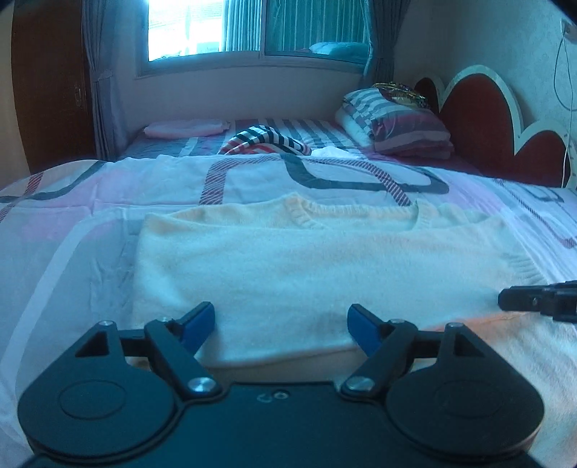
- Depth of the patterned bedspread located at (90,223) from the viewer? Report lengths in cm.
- That's 23.1 cm.
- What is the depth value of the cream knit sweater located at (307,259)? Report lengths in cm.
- I'd say 20.4 cm.
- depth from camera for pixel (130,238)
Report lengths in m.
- 0.219 m from the camera.
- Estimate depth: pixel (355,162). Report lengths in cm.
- Roughly 39.6 cm from the viewpoint.
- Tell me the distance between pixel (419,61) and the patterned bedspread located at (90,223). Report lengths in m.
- approx 2.194 m
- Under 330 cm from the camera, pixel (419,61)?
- Yes.
